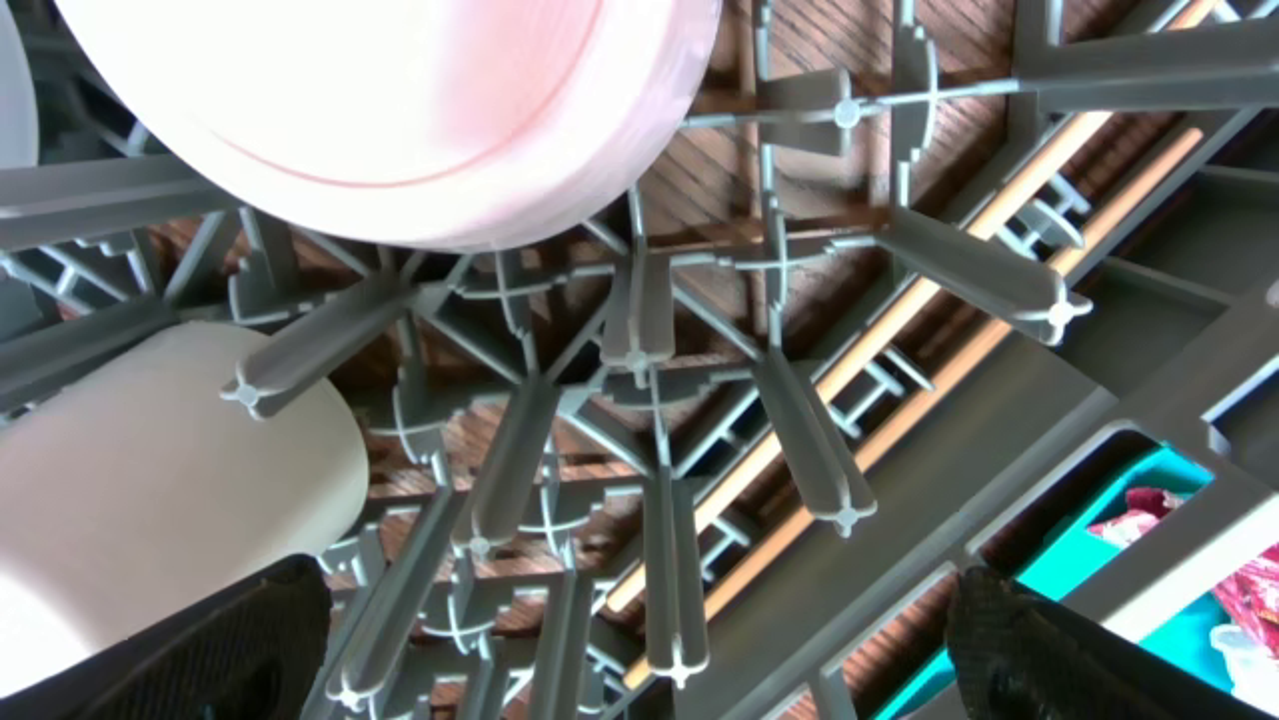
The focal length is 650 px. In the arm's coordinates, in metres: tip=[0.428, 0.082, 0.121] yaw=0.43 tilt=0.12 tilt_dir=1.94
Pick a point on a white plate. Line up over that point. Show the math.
White plate: at (432, 123)
Going straight down, the gripper lands at: (636, 375)
Offset right in the image ~ -0.033 m
Offset up in the image ~ 0.065 m
Image right, in the arm's axes = (cos(yaw), sin(yaw)) = (cos(0.43), sin(0.43)) = (0.909, 0.417)
Image up, in the arm's axes = (-sin(yaw), cos(yaw)) = (-0.417, 0.909)
Move = offset right * image right + offset up * image up = -0.033 * (0.909, 0.417) + 0.065 * (-0.417, 0.909) = (-0.057, 0.045) m
Goal = tip + move = (0.428, 0.082) + (-0.057, 0.045) = (0.371, 0.127) m
Distance to move = sqrt((-0.057)**2 + 0.045**2) = 0.073 m
Lined up before the move (within 0.02 m)? 0.073 >= 0.02, so no
